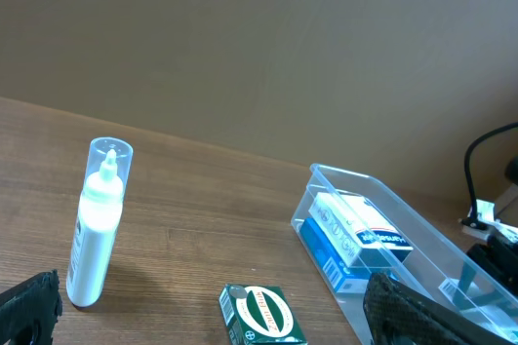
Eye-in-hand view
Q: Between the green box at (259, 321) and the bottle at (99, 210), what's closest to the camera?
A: bottle
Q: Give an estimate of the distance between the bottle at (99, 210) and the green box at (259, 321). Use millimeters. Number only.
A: 168
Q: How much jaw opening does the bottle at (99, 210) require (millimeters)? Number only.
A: 28
